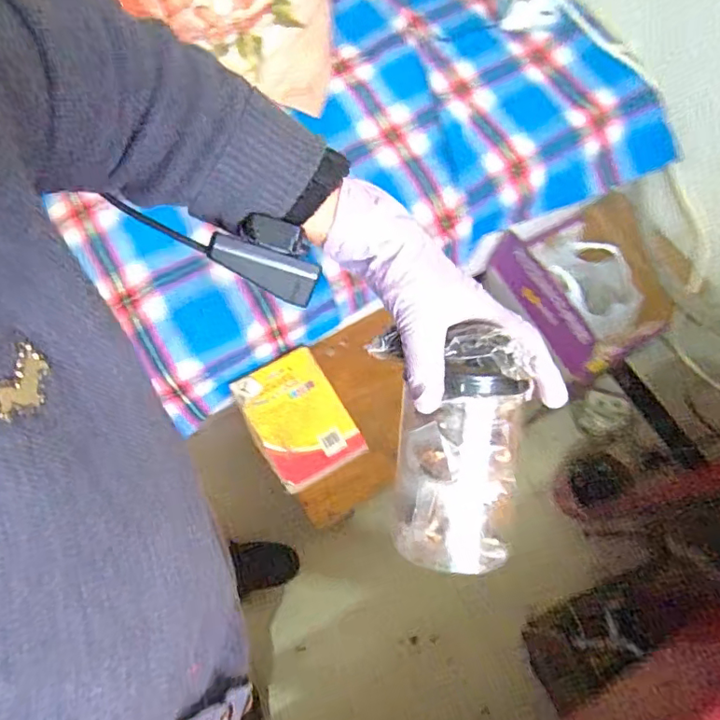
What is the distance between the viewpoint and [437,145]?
0.810 meters

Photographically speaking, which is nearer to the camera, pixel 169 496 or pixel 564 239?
pixel 169 496

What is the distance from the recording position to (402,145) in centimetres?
80.5

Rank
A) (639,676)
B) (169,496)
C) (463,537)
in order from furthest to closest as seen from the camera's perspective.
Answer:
1. (639,676)
2. (463,537)
3. (169,496)

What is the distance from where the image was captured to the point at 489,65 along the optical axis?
869 mm

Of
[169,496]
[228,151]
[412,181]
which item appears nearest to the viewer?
[169,496]

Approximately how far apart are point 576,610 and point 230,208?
1.055 metres

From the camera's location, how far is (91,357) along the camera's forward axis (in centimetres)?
19.0

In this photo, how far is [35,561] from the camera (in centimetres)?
16.2

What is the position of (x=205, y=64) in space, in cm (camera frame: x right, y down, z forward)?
(-8.5, -16.3, 29.9)

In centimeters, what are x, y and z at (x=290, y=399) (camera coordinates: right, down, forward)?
(-10.4, 5.9, 81.0)

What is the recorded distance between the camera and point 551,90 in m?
0.833

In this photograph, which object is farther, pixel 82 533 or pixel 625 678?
pixel 625 678

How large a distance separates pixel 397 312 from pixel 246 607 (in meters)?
0.942

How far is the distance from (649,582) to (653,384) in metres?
0.394

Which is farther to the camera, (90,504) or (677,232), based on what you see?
(677,232)

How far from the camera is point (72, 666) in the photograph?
0.168m

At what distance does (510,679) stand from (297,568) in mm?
462

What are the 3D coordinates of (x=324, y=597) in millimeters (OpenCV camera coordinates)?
(-73, 480, 1096)

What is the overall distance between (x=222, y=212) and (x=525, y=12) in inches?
30.06

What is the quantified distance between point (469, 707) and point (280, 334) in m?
0.815

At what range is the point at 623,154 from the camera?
33.56 inches

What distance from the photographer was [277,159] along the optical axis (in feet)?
1.043
